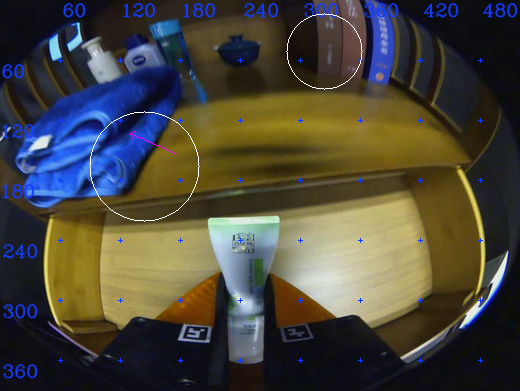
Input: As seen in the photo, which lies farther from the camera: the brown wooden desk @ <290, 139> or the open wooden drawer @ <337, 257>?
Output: open wooden drawer
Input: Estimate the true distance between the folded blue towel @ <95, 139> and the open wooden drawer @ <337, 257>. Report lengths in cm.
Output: 26.2
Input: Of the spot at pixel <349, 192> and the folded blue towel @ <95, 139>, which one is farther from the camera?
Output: spot at pixel <349, 192>
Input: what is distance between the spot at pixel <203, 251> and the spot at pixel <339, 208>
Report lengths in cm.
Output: 17.4
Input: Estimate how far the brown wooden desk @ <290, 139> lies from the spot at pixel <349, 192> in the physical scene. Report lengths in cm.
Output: 13.9
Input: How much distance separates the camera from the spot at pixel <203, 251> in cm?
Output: 20.9
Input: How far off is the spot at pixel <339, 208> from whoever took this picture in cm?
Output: 22.3
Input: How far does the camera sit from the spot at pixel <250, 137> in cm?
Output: 14.3
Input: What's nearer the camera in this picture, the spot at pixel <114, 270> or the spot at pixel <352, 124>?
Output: spot at pixel <352, 124>
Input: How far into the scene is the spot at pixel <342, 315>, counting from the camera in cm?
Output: 15.9
